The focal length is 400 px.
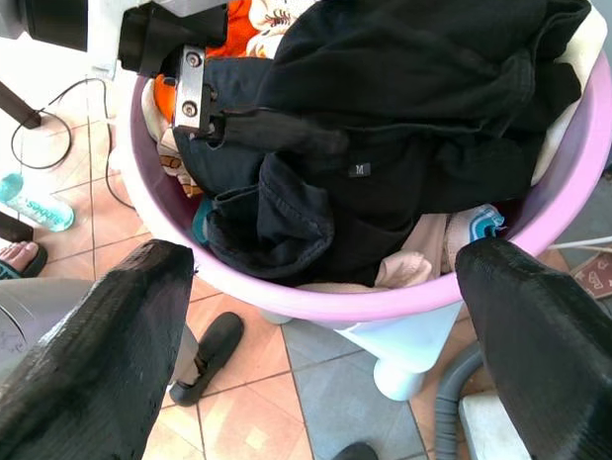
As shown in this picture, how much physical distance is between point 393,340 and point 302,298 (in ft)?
1.056

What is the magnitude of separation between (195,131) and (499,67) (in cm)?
15.9

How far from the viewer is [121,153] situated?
0.286 metres

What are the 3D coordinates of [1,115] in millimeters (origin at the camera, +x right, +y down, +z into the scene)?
(-936, -352, 1206)

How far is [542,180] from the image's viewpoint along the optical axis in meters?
0.261

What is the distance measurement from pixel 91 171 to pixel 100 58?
1.058 meters

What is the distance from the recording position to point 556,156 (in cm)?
25.7

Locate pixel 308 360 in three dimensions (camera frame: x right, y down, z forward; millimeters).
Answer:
(5, 261, 801)

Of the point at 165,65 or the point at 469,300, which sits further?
the point at 165,65

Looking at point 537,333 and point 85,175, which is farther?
point 85,175

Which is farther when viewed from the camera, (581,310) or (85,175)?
(85,175)

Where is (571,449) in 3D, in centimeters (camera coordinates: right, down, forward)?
(4.2, 3.5, 6.4)

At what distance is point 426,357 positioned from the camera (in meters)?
0.493

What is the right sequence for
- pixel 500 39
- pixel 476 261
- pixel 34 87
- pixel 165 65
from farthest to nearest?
pixel 34 87 → pixel 500 39 → pixel 165 65 → pixel 476 261

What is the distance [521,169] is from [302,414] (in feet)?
2.193

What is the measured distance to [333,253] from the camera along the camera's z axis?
0.232m

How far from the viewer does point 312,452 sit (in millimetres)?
737

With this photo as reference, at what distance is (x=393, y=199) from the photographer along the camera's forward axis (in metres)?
0.226

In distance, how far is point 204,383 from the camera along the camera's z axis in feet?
2.587

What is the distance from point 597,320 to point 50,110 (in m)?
1.423

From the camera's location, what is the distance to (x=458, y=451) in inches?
27.31

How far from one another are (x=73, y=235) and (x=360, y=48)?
3.319 feet

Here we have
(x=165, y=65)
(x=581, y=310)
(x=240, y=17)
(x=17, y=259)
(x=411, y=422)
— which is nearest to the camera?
(x=581, y=310)
